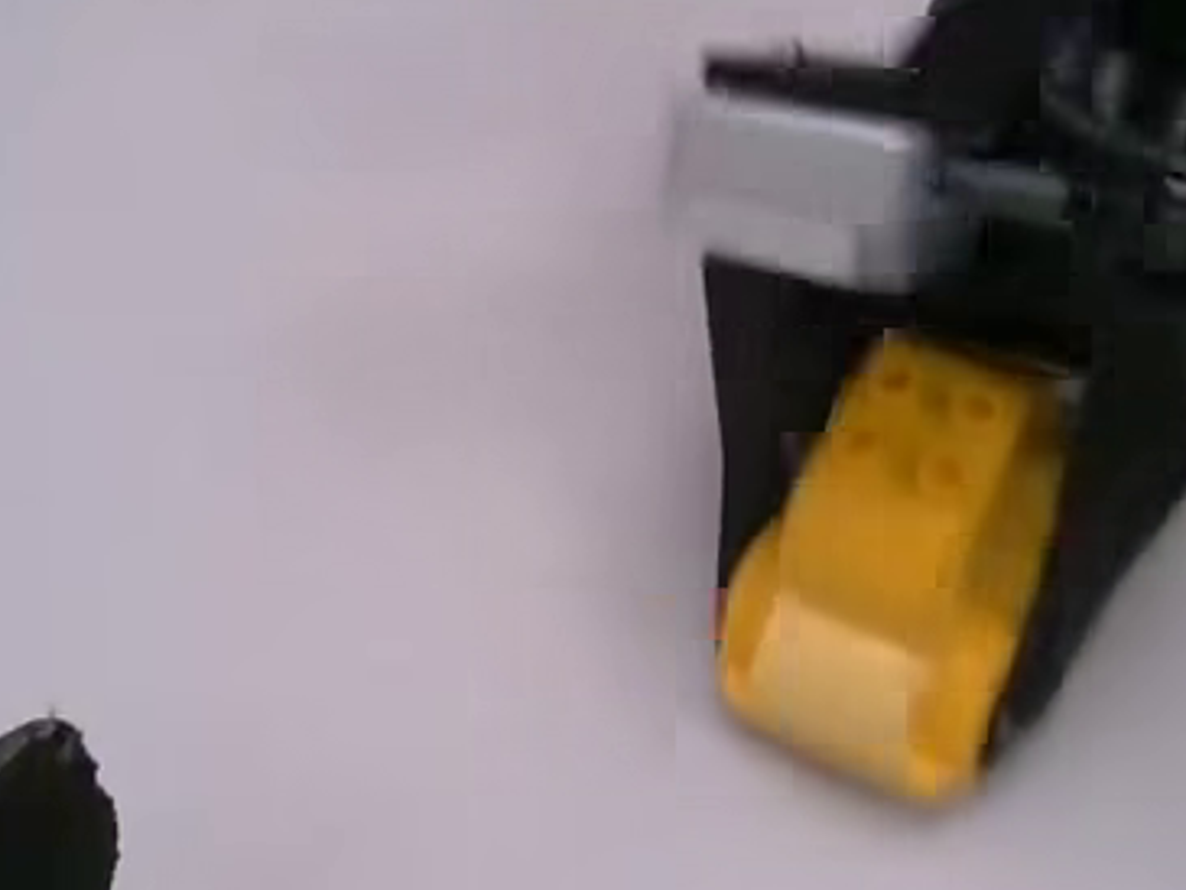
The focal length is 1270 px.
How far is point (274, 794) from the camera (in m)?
0.263
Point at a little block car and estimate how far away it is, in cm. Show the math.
Pixel: (924, 492)
Opposite edges: (827, 766), (958, 351)
Size in the image = sqrt((958 - 827)^2 + (766 - 351)^2) = 435 px
Real size ≈ 8.5 cm
Distance from the camera = focal length * real size / size in the image = 1270 * 8.5 / 435 = 24.8 cm
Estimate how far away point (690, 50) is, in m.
0.420
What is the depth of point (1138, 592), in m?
0.278
